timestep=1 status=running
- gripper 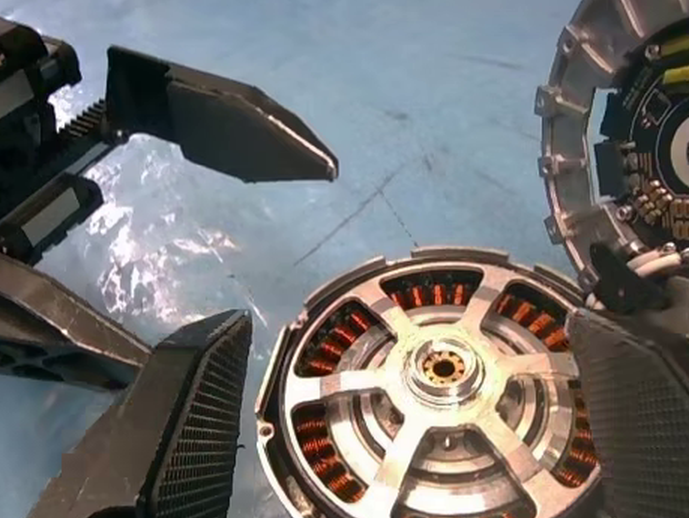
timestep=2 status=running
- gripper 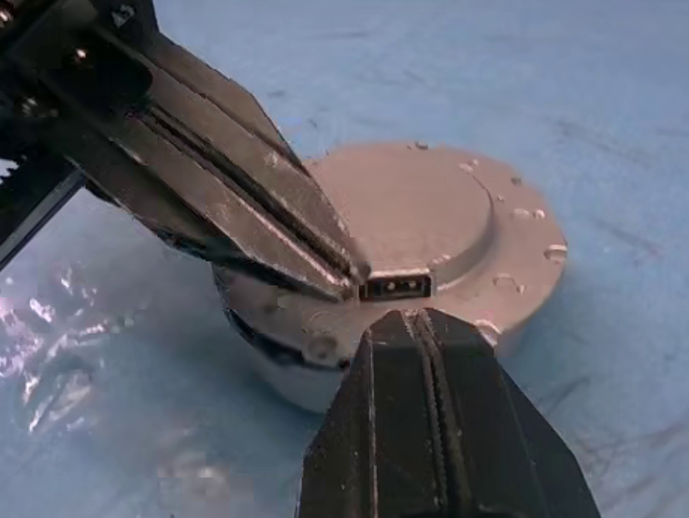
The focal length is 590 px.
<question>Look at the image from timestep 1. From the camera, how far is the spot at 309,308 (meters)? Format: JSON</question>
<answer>{"answer_m": 0.158}</answer>
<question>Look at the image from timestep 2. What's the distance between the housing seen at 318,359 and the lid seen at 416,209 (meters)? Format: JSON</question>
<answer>{"answer_m": 0.040}</answer>
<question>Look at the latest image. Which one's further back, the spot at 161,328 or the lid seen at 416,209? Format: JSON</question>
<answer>{"answer": "spot at 161,328"}</answer>
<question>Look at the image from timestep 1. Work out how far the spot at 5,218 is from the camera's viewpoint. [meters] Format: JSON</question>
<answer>{"answer_m": 0.146}</answer>
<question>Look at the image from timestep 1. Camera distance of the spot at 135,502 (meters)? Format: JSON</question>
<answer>{"answer_m": 0.061}</answer>
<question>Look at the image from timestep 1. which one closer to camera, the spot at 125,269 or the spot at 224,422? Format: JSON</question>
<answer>{"answer": "spot at 224,422"}</answer>
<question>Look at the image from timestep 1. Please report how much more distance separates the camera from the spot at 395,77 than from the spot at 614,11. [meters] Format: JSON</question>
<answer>{"answer_m": 0.180}</answer>
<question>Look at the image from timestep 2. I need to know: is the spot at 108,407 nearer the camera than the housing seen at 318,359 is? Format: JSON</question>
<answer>{"answer": false}</answer>
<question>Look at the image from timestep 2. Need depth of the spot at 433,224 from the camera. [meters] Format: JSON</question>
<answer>{"answer_m": 0.131}</answer>
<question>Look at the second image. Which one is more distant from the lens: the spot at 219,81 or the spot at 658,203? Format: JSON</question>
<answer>{"answer": "spot at 658,203"}</answer>
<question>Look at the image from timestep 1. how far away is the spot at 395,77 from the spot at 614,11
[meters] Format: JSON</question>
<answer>{"answer_m": 0.187}</answer>
